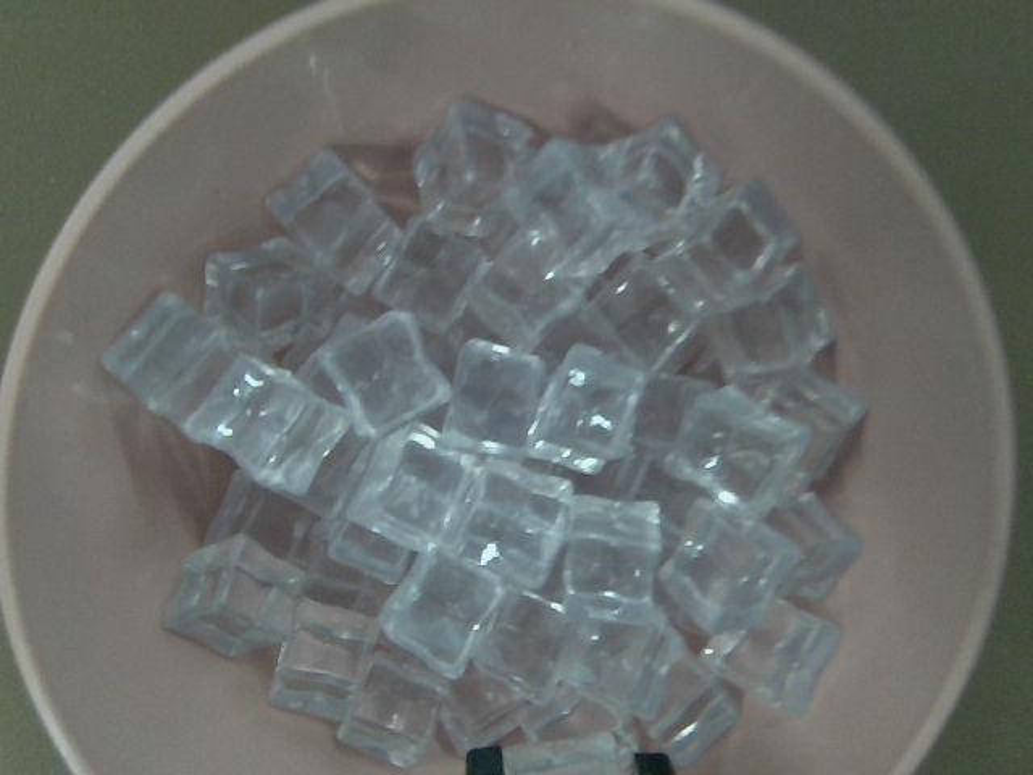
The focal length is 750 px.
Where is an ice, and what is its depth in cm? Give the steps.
Pixel: (328, 210)
Endpoints: (297, 176), (381, 270)
Size in the image = sqrt((381 - 297)^2 + (270 - 176)^2) = 126 px
Physical size ≈ 2.8 cm
Distance = focal length * physical size / size in the image = 750 * 2.8 / 126 = 16.7 cm
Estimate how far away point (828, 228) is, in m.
0.171
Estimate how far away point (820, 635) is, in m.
0.181
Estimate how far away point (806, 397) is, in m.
0.179
